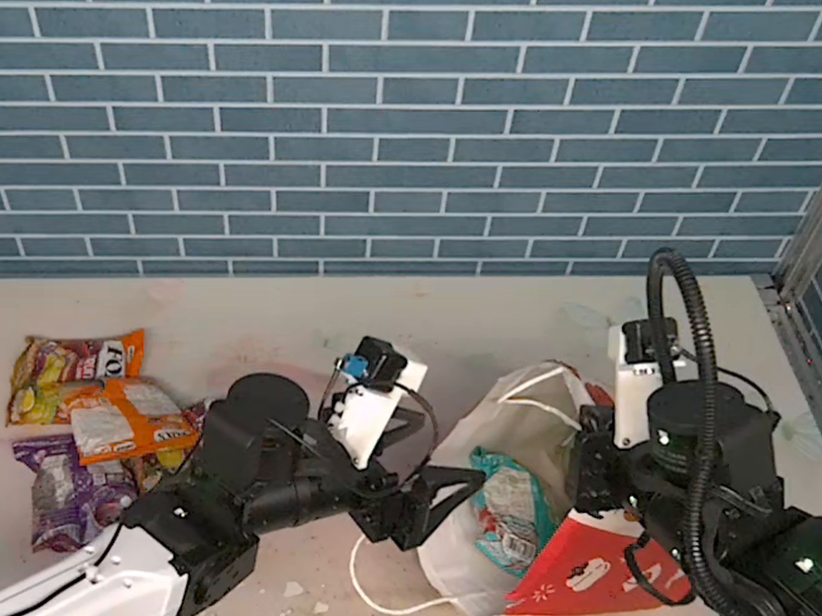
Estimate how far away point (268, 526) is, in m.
0.67
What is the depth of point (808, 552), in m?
0.54
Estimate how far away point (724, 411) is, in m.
0.56
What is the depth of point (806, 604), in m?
0.51
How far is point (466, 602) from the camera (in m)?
0.85
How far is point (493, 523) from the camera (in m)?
0.87
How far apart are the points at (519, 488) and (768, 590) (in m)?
0.39
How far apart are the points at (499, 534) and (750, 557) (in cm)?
32.9
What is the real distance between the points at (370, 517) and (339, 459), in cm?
5.0
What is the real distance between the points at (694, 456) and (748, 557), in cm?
6.6
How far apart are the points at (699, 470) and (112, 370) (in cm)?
72.5
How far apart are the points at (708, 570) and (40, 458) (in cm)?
70.1
